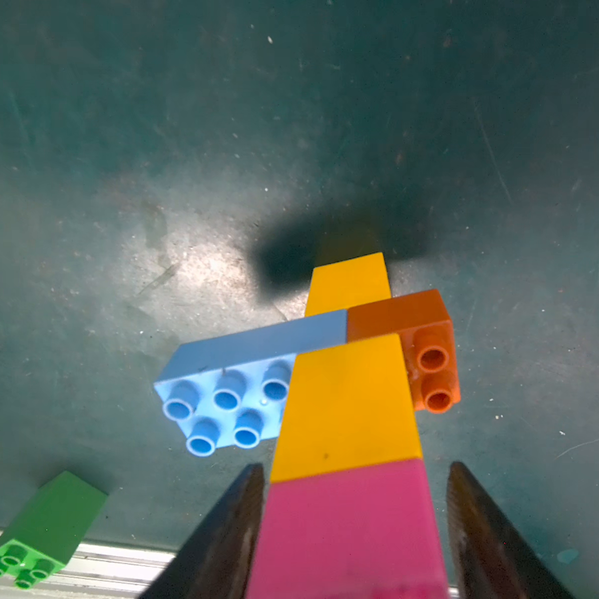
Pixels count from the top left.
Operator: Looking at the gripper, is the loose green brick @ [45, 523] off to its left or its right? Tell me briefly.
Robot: Pretty sure it's left.
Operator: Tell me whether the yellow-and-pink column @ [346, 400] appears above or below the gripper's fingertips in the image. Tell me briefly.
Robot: The yellow-and-pink column @ [346, 400] appears above the gripper's fingertips in the image.
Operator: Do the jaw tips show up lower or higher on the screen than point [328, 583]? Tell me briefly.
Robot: In the 2D image, the jaw tips appear higher than point [328, 583].
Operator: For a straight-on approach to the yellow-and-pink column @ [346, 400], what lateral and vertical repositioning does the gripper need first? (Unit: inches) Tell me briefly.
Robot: That's 0.0 in left and 1.1 in up.
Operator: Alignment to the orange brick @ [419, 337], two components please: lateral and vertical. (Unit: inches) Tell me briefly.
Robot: Roughly 0.8 in right and 1.3 in up.
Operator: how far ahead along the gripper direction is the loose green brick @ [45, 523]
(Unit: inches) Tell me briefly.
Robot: Around 2.1 in forward.
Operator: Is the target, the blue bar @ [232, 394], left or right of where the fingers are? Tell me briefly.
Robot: Left, I think.
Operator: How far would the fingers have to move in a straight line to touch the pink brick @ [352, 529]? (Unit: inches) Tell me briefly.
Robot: About 1.5 in straight-line.
